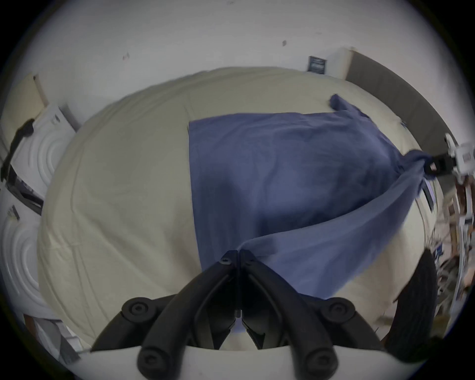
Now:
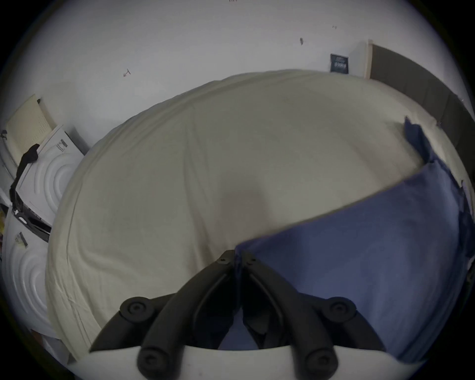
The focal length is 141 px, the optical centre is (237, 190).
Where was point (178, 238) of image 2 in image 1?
[186, 165]
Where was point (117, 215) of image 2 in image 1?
[133, 161]
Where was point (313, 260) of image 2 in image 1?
[263, 172]
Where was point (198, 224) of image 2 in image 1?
[199, 157]
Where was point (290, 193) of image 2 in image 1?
[252, 143]
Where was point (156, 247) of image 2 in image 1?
[170, 171]
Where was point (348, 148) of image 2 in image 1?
[294, 125]
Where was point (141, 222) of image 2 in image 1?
[157, 160]
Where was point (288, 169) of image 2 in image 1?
[252, 132]
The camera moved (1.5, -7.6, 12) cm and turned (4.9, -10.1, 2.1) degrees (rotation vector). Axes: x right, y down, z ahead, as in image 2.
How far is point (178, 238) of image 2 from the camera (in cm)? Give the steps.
In image 1: (186, 165)
Lens distortion: too large to triangulate
Depth by eye ≈ 14.2 cm
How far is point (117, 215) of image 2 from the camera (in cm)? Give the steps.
In image 1: (133, 161)
Lens distortion: too large to triangulate
Depth by eye ≈ 17.9 cm
